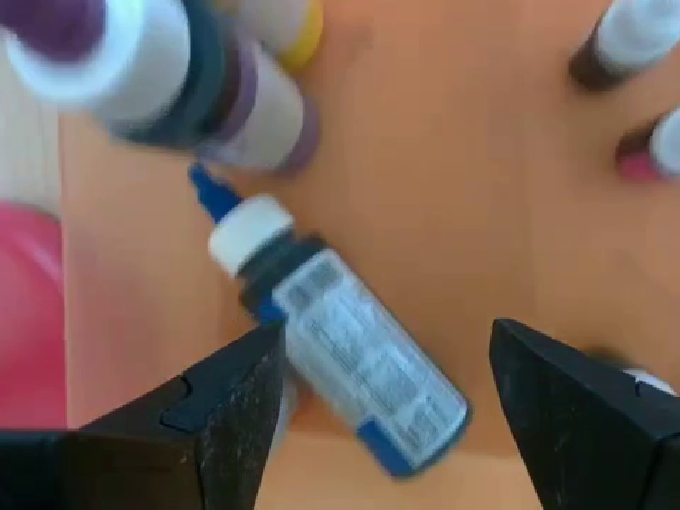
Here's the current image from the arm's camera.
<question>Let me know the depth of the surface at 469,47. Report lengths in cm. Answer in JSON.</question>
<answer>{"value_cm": 15.3}</answer>
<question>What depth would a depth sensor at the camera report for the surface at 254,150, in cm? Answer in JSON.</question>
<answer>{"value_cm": 12.5}</answer>
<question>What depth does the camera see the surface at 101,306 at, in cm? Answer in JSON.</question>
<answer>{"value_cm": 18.0}</answer>
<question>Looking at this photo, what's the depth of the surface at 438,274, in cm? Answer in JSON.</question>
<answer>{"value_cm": 15.9}</answer>
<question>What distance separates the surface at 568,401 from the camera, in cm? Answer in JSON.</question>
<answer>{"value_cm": 7.4}</answer>
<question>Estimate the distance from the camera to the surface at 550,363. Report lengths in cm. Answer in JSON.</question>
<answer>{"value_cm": 8.0}</answer>
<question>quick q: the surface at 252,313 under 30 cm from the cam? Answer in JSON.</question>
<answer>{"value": true}</answer>
